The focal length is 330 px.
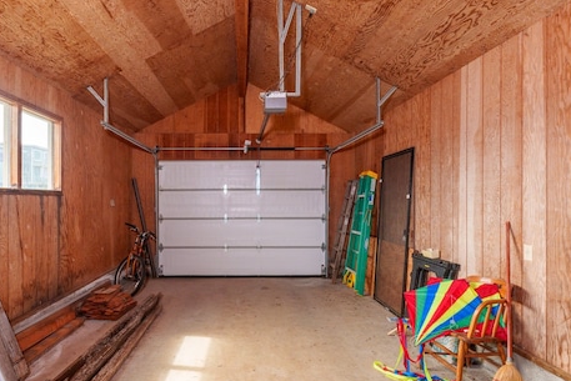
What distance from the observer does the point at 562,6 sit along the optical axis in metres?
2.09

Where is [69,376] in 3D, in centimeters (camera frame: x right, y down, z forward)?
(-149, 128, 209)

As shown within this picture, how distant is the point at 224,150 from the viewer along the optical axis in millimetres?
5516

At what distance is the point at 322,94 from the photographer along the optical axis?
187 inches

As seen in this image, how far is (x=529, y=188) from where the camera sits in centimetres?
231

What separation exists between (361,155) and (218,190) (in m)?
2.40

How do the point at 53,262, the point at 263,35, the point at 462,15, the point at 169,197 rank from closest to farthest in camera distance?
the point at 462,15 → the point at 53,262 → the point at 263,35 → the point at 169,197

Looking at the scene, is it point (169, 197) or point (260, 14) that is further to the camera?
point (169, 197)

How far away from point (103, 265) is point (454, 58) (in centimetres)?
458

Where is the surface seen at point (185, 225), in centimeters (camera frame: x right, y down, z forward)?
(-169, 59, 537)

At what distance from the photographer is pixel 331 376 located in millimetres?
2350

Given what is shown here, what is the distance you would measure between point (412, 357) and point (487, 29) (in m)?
2.50

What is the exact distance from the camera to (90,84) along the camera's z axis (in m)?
3.42

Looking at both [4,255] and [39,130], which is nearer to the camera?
[4,255]

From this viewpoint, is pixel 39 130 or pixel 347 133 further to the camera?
pixel 347 133

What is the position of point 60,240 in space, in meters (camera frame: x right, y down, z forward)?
(-2.33, 0.52, 3.19)

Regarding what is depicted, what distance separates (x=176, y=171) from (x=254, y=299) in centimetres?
254

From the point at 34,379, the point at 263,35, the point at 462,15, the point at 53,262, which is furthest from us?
the point at 263,35

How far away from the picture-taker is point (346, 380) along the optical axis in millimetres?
2312

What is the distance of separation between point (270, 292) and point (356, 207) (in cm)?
185

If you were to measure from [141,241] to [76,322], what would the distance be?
1.77m

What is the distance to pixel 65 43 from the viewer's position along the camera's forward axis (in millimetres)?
2635

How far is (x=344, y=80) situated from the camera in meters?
4.11
